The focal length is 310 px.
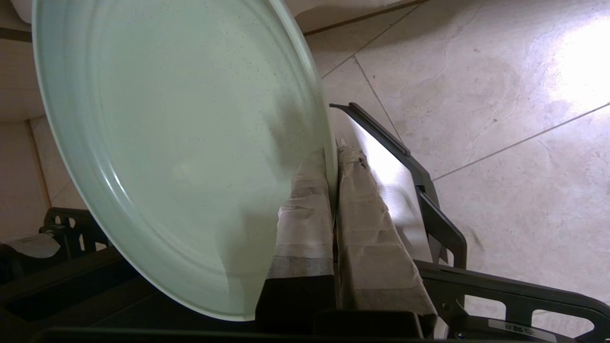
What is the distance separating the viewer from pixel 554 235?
0.564 metres

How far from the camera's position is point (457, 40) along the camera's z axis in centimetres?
57.6

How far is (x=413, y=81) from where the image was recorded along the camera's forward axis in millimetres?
628

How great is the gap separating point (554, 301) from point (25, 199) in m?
1.975

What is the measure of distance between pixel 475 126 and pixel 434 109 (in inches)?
3.31

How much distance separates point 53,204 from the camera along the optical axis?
1550 millimetres

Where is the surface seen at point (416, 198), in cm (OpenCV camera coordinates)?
(15.8, 3.6, 44.1)

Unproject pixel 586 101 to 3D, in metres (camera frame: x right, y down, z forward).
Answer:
(0.468, -0.122, 0.505)

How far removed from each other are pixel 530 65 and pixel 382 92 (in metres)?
0.264

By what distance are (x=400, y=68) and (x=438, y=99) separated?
0.102 meters

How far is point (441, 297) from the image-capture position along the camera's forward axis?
0.248m

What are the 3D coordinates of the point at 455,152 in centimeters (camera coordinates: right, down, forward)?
(30.1, -4.4, 61.8)

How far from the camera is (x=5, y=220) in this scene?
4.564ft

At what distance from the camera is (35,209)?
149.1 centimetres

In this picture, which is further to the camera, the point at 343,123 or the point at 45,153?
the point at 45,153

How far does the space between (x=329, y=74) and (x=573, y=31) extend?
1.453 feet

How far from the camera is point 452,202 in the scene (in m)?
0.640

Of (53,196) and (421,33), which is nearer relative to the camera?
(421,33)

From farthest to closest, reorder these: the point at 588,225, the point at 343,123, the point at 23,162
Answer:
the point at 23,162, the point at 588,225, the point at 343,123

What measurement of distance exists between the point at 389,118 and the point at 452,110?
0.127 m

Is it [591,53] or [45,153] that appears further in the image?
[45,153]

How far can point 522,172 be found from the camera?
56.9cm

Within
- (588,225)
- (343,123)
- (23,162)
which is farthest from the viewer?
(23,162)
